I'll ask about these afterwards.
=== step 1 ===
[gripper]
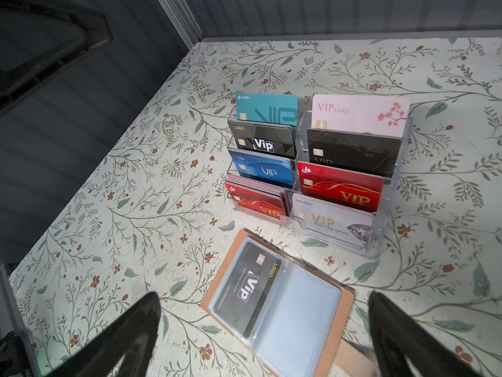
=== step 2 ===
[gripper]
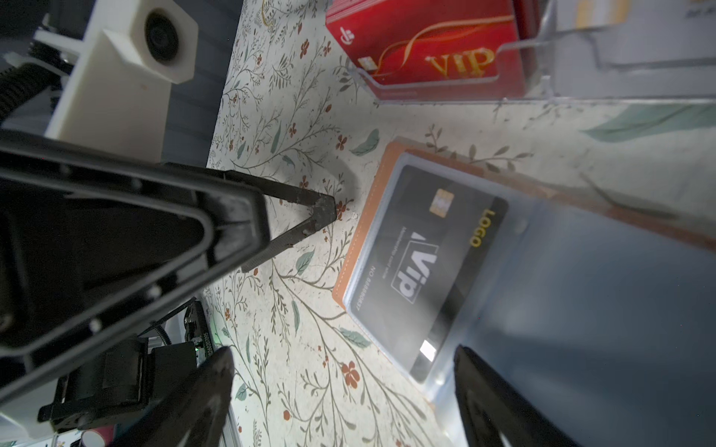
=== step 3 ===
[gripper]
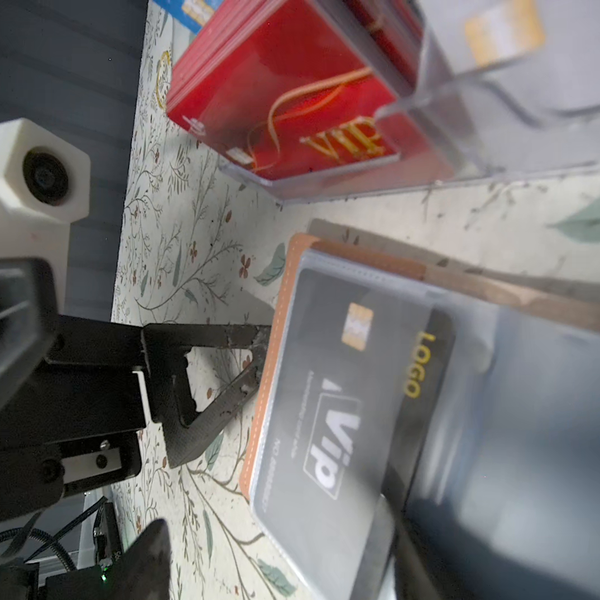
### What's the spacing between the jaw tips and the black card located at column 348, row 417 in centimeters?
3.5 cm

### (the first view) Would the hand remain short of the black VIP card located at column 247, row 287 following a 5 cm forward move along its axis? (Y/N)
Y

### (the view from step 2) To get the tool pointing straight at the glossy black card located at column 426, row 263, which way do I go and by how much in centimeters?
4.0 cm to the right, then 1.6 cm up

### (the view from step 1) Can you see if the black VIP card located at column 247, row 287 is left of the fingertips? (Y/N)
Y

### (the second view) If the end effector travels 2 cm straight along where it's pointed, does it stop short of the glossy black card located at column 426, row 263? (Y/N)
Y

